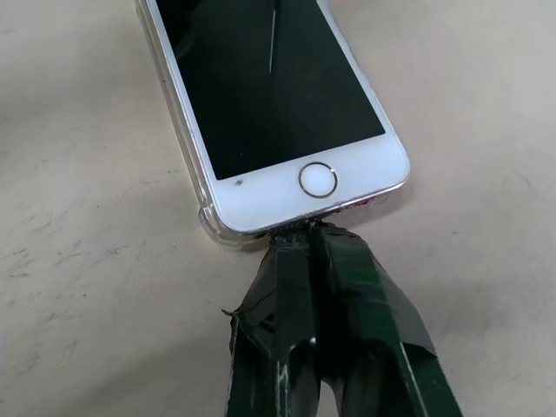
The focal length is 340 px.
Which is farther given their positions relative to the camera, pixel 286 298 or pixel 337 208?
pixel 337 208

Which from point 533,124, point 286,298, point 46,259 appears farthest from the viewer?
point 533,124

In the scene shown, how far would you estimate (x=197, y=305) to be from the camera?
0.093 m

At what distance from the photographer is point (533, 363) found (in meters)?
0.097

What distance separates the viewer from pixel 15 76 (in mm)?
112

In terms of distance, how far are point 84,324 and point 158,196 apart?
0.039 metres

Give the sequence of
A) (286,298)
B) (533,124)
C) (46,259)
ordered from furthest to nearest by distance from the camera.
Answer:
(533,124) > (46,259) > (286,298)

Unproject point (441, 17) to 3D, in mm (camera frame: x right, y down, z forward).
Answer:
(71, -80, 144)

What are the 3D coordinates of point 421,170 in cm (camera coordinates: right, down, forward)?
(5.0, -1.2, 11.5)

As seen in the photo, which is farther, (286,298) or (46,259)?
(46,259)

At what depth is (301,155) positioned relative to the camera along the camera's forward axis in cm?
9.8

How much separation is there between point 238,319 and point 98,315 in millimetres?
47

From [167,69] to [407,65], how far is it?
0.089 metres

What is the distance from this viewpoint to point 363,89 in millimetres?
111

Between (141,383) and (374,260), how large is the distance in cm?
6.5

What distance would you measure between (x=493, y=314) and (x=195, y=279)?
0.088 meters

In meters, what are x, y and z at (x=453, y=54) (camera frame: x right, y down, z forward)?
(0.072, -0.062, 0.137)

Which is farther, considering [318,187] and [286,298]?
[318,187]

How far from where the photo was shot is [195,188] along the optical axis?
10.2 cm

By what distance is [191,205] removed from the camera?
10.2 cm

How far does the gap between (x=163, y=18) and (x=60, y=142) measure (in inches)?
2.01

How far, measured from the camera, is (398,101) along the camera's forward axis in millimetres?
124

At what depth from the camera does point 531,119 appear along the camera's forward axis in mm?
131
